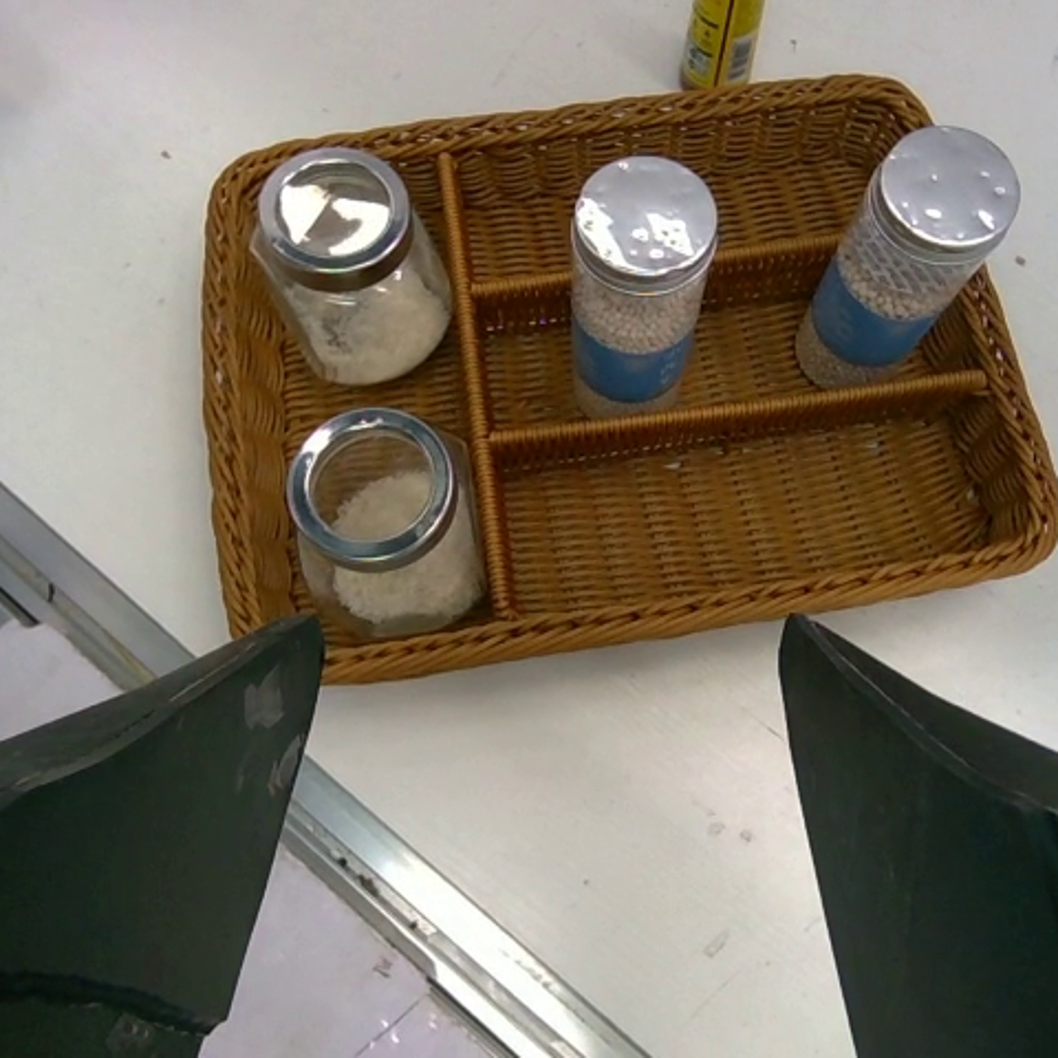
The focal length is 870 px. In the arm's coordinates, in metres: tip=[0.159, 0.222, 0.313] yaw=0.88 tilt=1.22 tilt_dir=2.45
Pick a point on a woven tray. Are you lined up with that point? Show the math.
Woven tray: pixel (772, 497)
Where the gripper would land if it went straight down: (573, 769)
Gap right in the image ≈ 0.106 m
Gap up in the image ≈ 0.142 m
Image right, in the arm's axes = (cos(yaw), sin(yaw)) = (cos(0.88), sin(0.88)) = (0.637, 0.771)
Image up, in the arm's axes = (-sin(yaw), cos(yaw)) = (-0.771, 0.637)
Move = gap right × image right + gap up × image up = 0.106 × (0.637, 0.771) + 0.142 × (-0.771, 0.637) = (-0.042, 0.172) m
New position = tip + move = (0.159, 0.222) + (-0.042, 0.172) = (0.117, 0.394) m
Length of the move = √((-0.042)² + 0.172²) = 0.177 m
Lined up (within 0.02 m)? 0.177 ≥ 0.02, so no
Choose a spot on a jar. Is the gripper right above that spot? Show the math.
Jar: pixel (342, 243)
Where the gripper would land if it went straight down: (573, 769)
Gap right in the image ≈ -0.105 m
Gap up in the image ≈ 0.218 m
Image right, in the arm's axes = (cos(yaw), sin(yaw)) = (cos(0.88), sin(0.88)) = (0.637, 0.771)
Image up, in the arm's axes = (-sin(yaw), cos(yaw)) = (-0.771, 0.637)
Move = gap right × image right + gap up × image up = -0.105 × (0.637, 0.771) + 0.218 × (-0.771, 0.637) = (-0.235, 0.058) m
New position = tip + move = (0.159, 0.222) + (-0.235, 0.058) = (-0.076, 0.280) m
Length of the move = √((-0.235)² + 0.058²) = 0.242 m
Lined up (within 0.02 m)? 0.242 ≥ 0.02, so no
